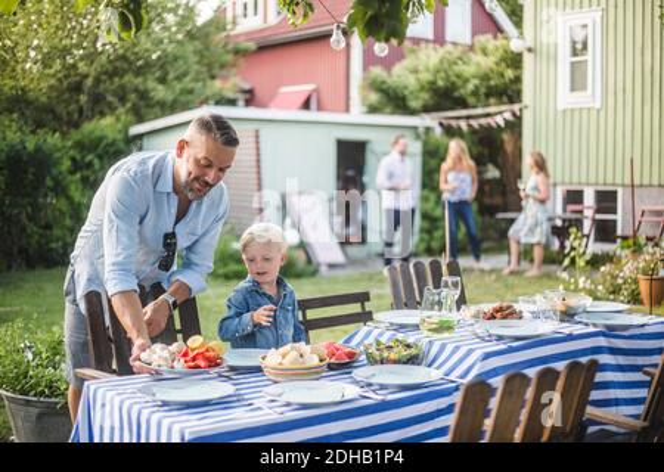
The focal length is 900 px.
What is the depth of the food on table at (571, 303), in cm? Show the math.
Endpoints: (544, 293), (591, 302)
True size ≈ 22.8 cm
Apparent size = √((591 − 544)² + (302 − 293)²) = 48 px
Depth = focal length × true size ÷ apparent size = 900 × 22.8 ÷ 48 = 427.5 cm
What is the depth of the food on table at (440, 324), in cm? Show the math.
Endpoints: (419, 324), (457, 324)
True size ≈ 15.7 cm
Apparent size = 457 − 419 = 38 px
Depth = focal length × true size ÷ apparent size = 900 × 15.7 ÷ 38 = 371.8 cm
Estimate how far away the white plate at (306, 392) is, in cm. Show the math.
Endpoints: (263, 392), (361, 392)
True size ≈ 29.4 cm
Apparent size = 361 − 263 = 98 px
Depth = focal length × true size ÷ apparent size = 900 × 29.4 ÷ 98 = 270.0 cm
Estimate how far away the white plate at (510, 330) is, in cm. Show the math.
Endpoints: (474, 330), (557, 328)
True size ≈ 35.0 cm
Apparent size = √((557 − 474)² + (330 − 328)²) = 83 px
Depth = focal length × true size ÷ apparent size = 900 × 35.0 ÷ 83 = 379.5 cm
